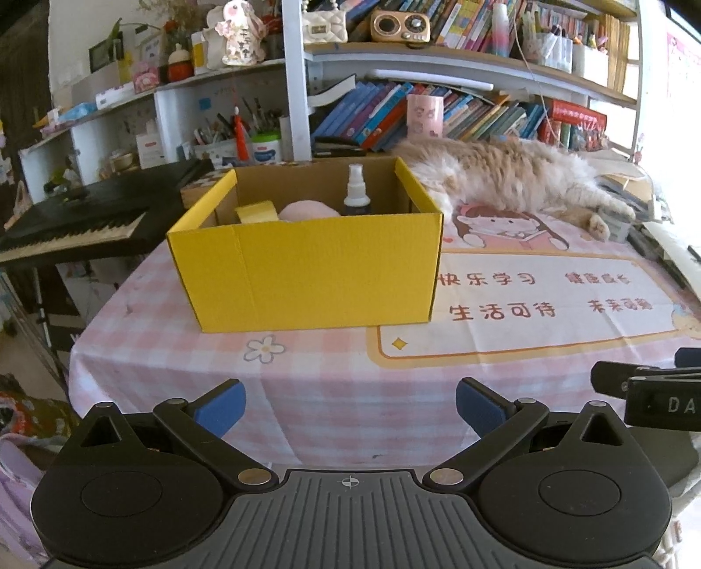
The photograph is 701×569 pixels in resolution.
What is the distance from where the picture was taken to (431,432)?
30.8cm

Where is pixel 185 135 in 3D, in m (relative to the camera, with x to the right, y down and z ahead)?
(-0.509, -0.508, 0.811)

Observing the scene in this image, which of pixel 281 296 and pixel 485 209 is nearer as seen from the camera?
pixel 281 296

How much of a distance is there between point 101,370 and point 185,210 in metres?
0.430

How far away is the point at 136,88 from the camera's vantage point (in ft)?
2.026

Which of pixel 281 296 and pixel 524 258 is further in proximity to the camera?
pixel 524 258

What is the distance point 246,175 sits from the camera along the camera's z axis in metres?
0.411

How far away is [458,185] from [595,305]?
0.322m

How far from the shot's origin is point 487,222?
512mm

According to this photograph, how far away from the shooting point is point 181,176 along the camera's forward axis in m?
0.666

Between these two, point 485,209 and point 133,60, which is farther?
point 133,60

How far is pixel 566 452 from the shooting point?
0.058m

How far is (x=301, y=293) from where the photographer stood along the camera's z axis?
0.287m

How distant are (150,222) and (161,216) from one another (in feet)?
0.081

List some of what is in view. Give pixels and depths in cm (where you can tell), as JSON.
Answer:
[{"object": "pink checked tablecloth", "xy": [350, 376], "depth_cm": 27.0}, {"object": "clear spray bottle", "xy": [356, 190]}, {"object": "yellow roll", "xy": [256, 212], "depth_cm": 34.2}, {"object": "yellow box", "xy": [306, 272], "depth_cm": 27.2}, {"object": "table", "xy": [350, 407], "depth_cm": 28.4}]

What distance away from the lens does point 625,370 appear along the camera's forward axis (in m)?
0.122

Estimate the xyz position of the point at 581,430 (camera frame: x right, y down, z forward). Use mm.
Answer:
(60, 34, 65)

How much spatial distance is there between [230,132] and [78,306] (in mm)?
1046
